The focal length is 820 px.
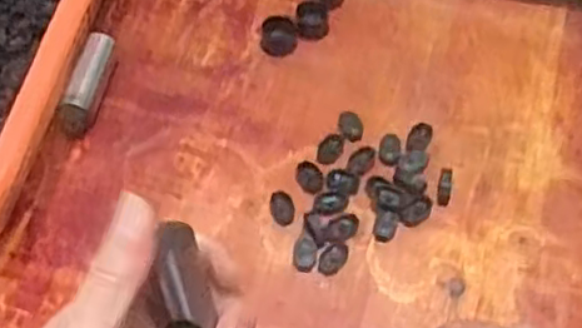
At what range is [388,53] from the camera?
0.587m

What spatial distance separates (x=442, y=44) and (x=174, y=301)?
1.082 feet

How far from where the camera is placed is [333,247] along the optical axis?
50.0 cm

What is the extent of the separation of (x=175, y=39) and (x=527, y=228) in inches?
11.05

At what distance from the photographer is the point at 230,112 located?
56.0 centimetres

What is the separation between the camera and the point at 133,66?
0.585m

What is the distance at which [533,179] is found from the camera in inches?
20.79

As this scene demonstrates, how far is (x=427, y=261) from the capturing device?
497 millimetres

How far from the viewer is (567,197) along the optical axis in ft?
1.705

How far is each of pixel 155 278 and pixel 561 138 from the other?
0.324 metres

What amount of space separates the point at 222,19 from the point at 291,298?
0.233 m

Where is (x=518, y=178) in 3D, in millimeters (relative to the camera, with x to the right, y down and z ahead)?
(147, 10, 529)

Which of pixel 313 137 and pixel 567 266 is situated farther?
pixel 313 137

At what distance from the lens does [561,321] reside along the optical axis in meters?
0.473

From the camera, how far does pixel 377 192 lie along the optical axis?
1.705ft

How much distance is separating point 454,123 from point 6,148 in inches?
11.31

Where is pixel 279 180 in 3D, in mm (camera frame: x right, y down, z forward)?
(-7, 11, 529)

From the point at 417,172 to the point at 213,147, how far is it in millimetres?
135

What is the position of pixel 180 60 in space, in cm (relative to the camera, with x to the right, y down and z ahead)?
(-7.9, -7.3, 58.9)
